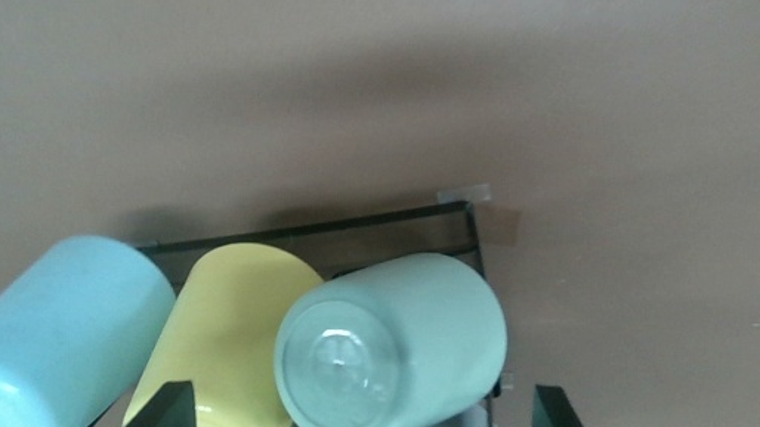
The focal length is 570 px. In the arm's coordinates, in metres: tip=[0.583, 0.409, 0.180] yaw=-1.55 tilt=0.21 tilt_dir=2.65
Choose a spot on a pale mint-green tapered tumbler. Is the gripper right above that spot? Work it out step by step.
Pale mint-green tapered tumbler: pixel (389, 349)
Going straight down, the gripper lands at: (383, 341)
Gap right in the image ≈ 0.002 m
Gap up in the image ≈ -0.003 m
Image right, in the arm's axes = (cos(yaw), sin(yaw)) = (cos(-1.55), sin(-1.55)) = (0.021, -1.000)
Image up, in the arm's axes = (-sin(yaw), cos(yaw)) = (1.000, 0.021)
Move = gap right * image right + gap up * image up = 0.002 * (0.021, -1.000) + (-0.003) * (1.000, 0.021) = (-0.003, -0.002) m
Goal = tip + move = (0.583, 0.409) + (-0.003, -0.002) = (0.580, 0.407) m
Length of the move = sqrt((-0.003)^2 + (-0.002)^2) = 0.004 m
Lined up (within 0.02 m)? 0.004 < 0.02, so yes
